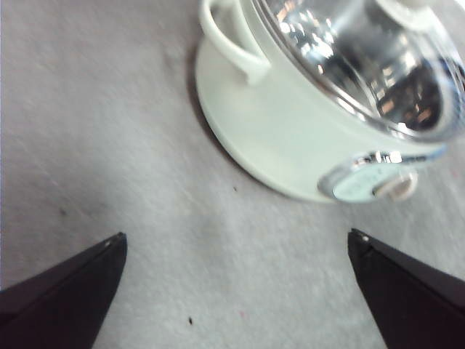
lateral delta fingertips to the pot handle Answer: 0.5 in to the right
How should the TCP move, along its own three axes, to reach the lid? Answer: 6.5 in to the right, 1.4 in up, 11.8 in forward
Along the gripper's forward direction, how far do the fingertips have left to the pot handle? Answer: 5.1 in
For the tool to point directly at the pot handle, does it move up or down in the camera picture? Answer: up
